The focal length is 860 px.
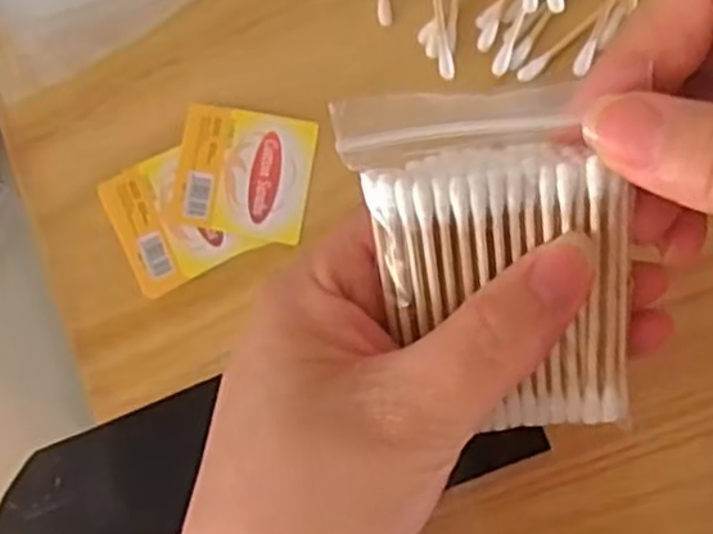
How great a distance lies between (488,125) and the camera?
0.186m

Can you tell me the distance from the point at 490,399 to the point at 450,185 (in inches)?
1.87

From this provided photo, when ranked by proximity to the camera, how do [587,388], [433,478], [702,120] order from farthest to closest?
[587,388], [433,478], [702,120]

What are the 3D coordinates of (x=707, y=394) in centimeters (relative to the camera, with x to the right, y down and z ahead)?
(10.7, 3.9, 25.7)

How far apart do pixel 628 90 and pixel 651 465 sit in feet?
0.434

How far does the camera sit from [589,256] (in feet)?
0.628

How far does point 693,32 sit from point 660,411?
127mm

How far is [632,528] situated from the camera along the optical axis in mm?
260

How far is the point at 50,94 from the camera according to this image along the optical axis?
28.6 centimetres

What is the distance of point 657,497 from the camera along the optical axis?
0.260 meters

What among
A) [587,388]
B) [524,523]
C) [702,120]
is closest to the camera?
[702,120]

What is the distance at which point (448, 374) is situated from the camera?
184 millimetres

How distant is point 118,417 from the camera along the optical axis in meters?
0.285

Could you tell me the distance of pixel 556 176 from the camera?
186 mm

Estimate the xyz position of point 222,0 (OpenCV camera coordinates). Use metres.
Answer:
(-0.044, -0.087, 0.283)

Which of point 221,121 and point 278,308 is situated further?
point 221,121

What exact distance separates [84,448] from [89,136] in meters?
0.104

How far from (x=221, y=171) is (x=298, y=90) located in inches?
1.43

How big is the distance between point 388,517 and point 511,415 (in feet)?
0.152

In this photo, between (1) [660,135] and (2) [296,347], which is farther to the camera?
(2) [296,347]

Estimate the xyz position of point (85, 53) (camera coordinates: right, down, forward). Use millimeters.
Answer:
(-90, -71, 287)

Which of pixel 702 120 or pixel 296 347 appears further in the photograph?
pixel 296 347

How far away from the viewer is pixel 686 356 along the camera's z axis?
0.843 feet
